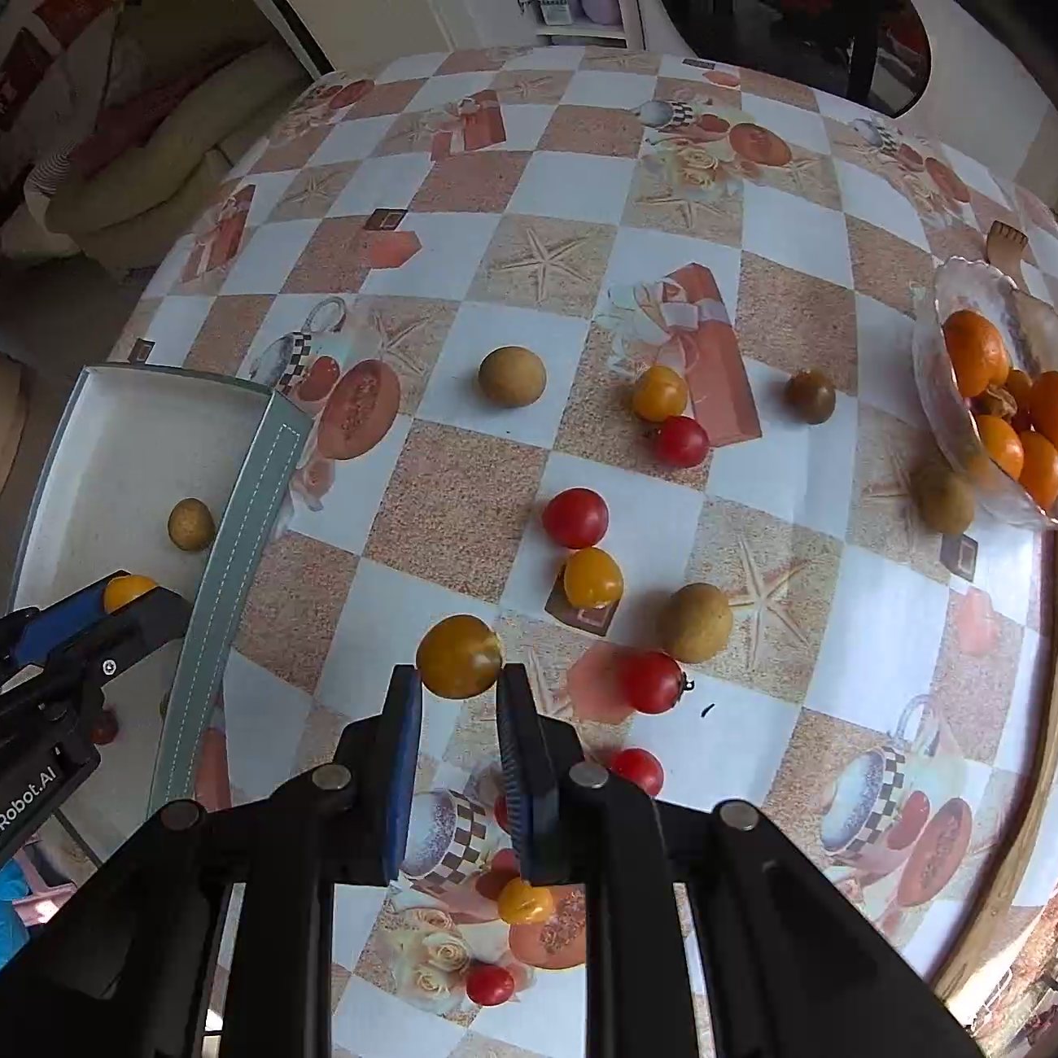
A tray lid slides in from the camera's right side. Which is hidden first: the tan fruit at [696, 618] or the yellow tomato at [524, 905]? the tan fruit
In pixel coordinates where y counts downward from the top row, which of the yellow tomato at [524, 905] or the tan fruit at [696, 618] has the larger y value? the yellow tomato
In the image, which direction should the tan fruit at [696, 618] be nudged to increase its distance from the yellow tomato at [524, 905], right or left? right
